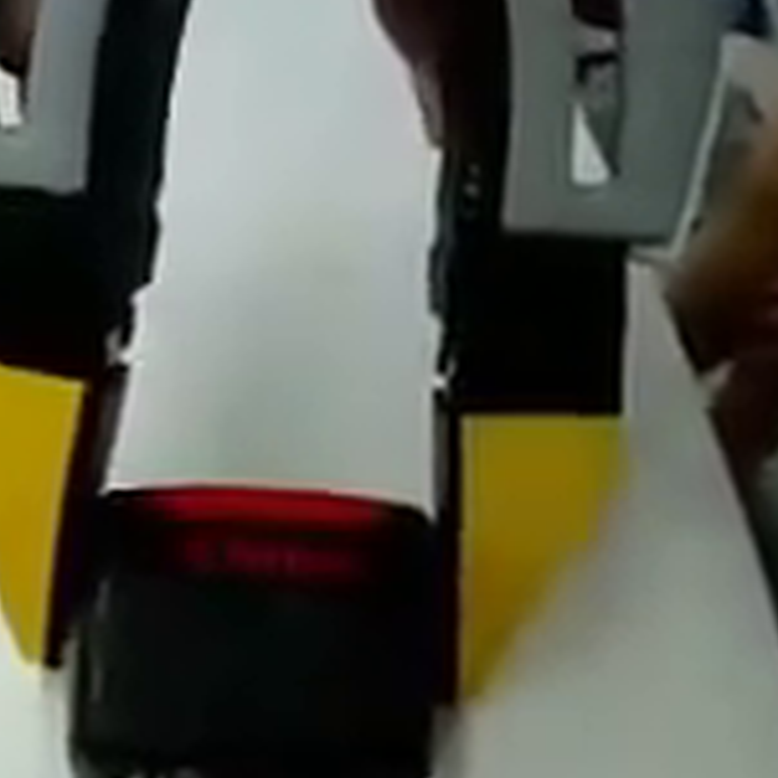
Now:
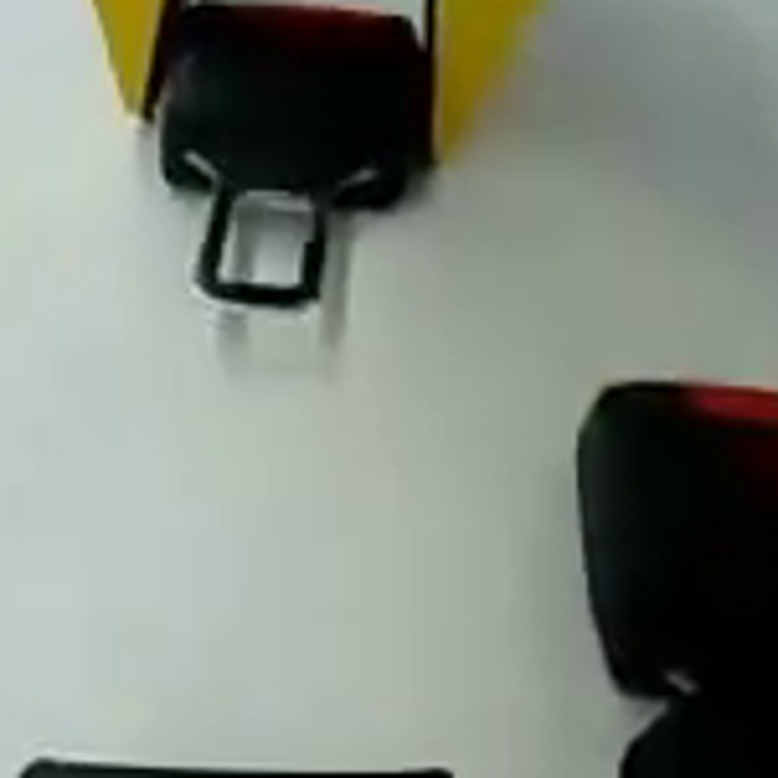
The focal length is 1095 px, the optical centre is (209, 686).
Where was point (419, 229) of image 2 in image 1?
hidden
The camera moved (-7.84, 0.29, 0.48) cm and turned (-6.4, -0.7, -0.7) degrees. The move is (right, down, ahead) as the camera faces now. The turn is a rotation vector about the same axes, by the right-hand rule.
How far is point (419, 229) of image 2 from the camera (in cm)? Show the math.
In image 1: hidden, so can't triangulate
Depth by eye ≈ 20.4 cm
